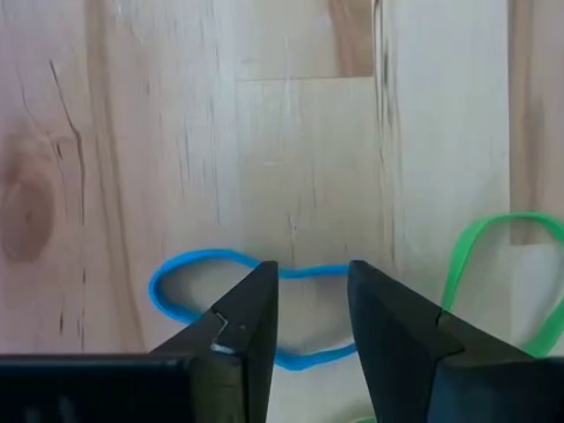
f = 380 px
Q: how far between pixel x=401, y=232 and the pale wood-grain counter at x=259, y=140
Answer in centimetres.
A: 5.3
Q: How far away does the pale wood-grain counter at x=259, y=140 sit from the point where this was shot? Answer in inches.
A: 4.6
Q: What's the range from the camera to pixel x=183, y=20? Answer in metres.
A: 0.115
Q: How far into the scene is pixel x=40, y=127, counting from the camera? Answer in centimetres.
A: 11.4
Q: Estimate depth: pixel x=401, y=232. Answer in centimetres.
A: 12.1
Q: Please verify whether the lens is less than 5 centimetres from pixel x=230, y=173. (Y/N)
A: N
